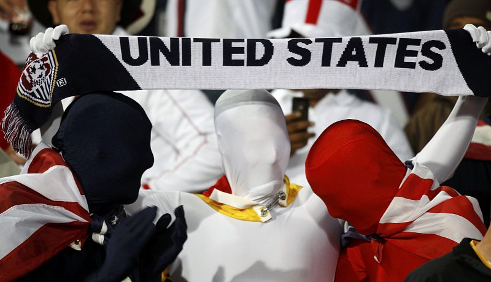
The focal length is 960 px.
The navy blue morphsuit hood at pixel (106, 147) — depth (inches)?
Close to 83.7 inches.
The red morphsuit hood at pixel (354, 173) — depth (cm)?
About 217.4 centimeters.
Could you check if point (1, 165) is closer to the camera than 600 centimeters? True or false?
True
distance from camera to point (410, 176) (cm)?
220.6 centimeters from the camera.
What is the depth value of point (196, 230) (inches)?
Estimated at 94.2 inches.
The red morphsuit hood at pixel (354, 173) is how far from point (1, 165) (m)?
Roughly 0.988 meters.
